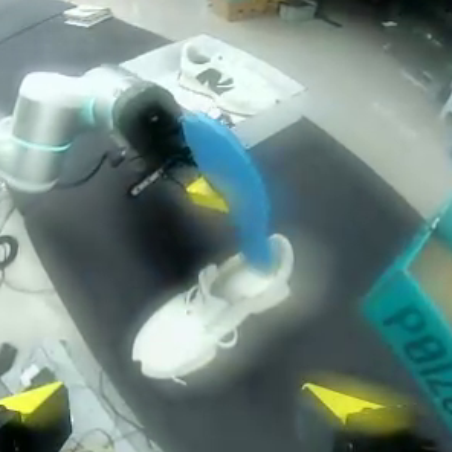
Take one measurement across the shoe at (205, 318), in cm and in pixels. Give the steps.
Actual size ≈ 27.5 cm
Endpoints: (144, 373), (289, 245)
Apparent size = sqrt((289 - 144)^2 + (373 - 245)^2) = 193 px
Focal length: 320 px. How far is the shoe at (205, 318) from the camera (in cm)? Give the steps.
Depth = focal length * actual size / apparent size = 320 * 27.5 / 193 = 45.6 cm
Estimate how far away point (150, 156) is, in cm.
33.7
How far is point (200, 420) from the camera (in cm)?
45.8
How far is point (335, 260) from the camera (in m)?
0.555
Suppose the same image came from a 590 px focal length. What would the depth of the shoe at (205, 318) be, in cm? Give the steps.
Depth = focal length * actual size / apparent size = 590 * 27.5 / 193 = 84.1 cm
